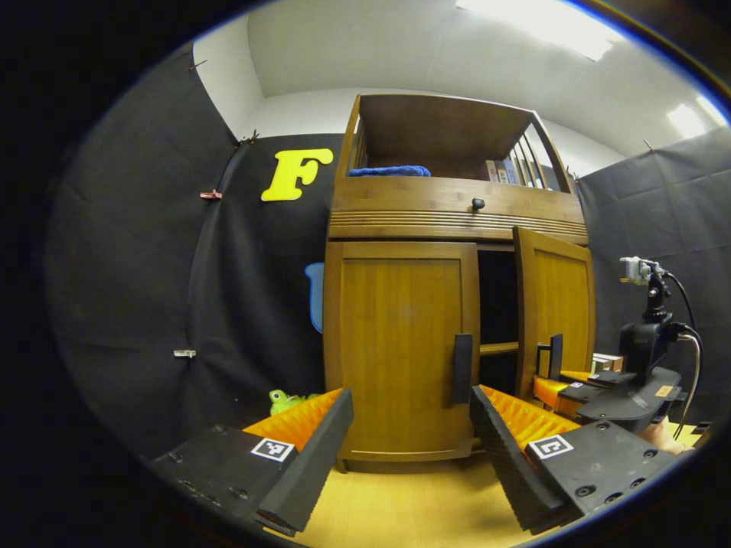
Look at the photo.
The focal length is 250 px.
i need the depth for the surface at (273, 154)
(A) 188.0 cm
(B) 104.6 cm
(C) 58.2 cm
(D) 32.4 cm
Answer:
B
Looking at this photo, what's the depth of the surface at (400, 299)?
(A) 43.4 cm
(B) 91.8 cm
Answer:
A
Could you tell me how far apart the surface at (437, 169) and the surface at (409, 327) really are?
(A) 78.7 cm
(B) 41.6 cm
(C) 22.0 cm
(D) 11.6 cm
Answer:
A
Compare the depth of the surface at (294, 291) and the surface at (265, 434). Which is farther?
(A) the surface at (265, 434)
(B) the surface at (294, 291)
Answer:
B
